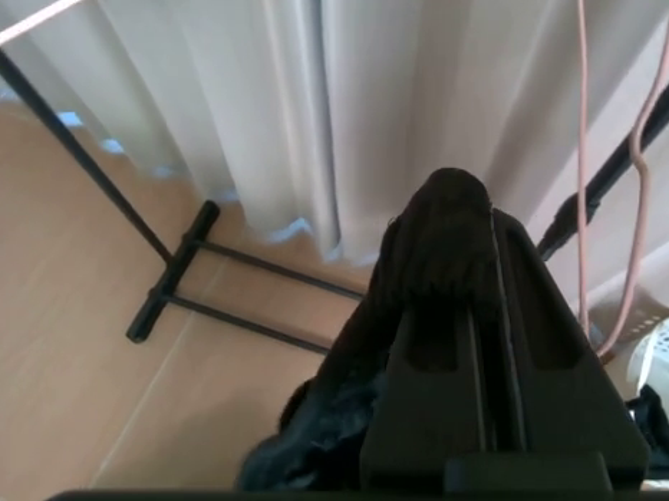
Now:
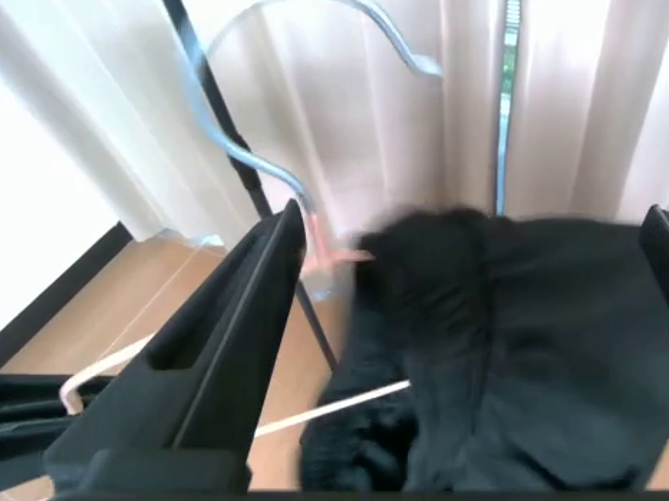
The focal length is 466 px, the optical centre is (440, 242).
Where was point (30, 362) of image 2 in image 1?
out of view
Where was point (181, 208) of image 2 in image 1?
out of view
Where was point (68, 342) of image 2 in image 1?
out of view
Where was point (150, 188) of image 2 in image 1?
out of view
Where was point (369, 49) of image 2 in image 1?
out of view
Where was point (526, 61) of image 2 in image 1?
out of view
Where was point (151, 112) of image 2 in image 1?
out of view
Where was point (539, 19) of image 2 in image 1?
out of view
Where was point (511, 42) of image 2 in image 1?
out of view
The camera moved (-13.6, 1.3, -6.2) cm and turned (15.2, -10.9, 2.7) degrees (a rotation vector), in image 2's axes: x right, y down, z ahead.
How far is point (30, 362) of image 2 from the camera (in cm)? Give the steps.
Match in image 1: out of view, so can't triangulate
Depth: about 146.8 cm
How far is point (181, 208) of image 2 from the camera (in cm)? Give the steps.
Match in image 1: out of view, so can't triangulate
Depth: about 149.6 cm
